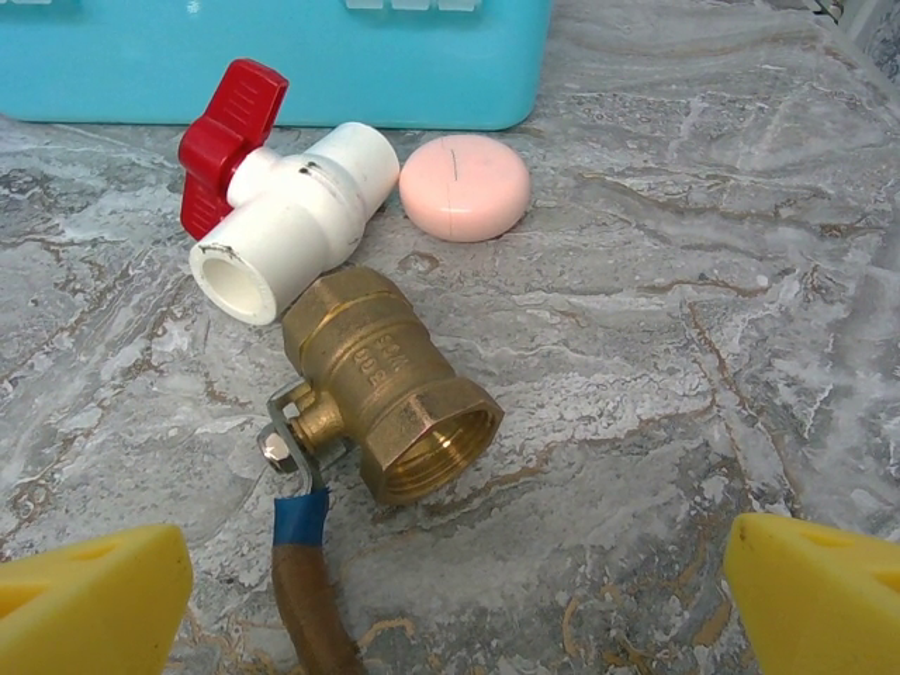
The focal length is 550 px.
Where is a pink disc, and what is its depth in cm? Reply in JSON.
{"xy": [466, 186], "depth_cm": 19.7}
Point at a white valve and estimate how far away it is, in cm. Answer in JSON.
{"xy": [290, 211], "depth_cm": 16.5}
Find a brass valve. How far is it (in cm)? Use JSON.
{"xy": [388, 387], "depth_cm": 13.1}
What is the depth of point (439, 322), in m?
0.185
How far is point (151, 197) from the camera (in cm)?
22.3
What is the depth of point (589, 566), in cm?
14.0
